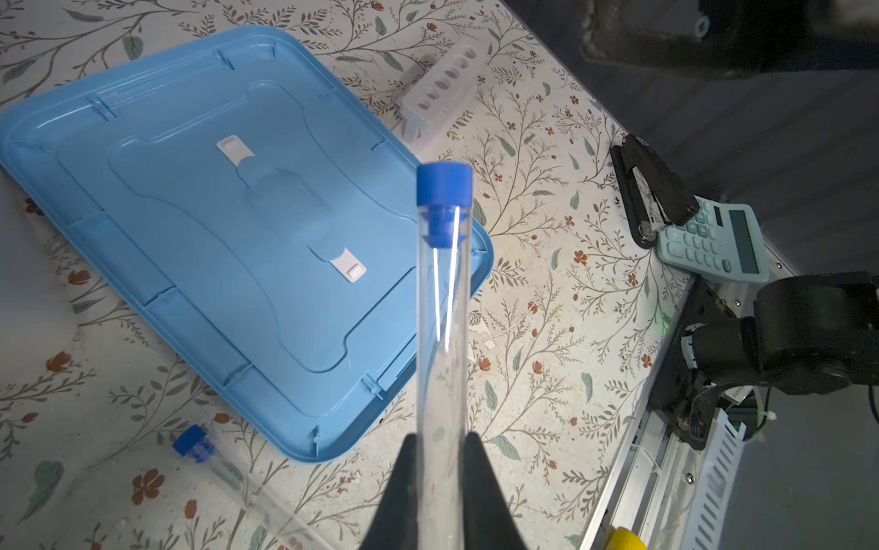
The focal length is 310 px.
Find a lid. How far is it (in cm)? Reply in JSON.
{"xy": [218, 174], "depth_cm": 26.0}
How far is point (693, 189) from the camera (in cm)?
54.6
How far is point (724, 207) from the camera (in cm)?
45.1
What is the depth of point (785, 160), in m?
0.449
